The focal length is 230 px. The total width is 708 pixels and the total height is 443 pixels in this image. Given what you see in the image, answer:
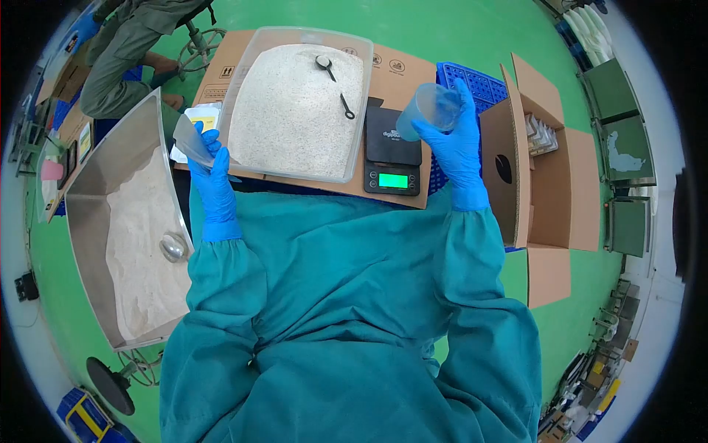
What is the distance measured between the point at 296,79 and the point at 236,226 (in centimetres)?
30.7

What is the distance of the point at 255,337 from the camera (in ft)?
1.12

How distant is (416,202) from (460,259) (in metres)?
0.22

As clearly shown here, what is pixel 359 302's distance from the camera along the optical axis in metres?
0.42

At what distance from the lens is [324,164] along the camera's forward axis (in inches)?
17.39

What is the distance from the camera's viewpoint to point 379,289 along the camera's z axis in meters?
0.44

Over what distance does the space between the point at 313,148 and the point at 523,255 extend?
0.49 meters

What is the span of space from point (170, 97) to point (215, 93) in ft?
1.46

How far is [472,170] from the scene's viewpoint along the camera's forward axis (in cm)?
28.2

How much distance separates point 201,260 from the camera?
28.7 cm

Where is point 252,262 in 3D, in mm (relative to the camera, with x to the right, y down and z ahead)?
(-143, 56, 326)

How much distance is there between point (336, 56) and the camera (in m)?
0.44

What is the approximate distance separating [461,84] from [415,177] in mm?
246

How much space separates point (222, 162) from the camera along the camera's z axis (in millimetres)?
243

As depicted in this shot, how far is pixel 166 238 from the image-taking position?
2.213ft

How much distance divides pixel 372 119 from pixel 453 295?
1.249ft

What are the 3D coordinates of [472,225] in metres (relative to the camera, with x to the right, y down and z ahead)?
(0.182, -0.001, 0.289)

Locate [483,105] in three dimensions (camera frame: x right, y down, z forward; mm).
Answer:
(432, -377, 539)
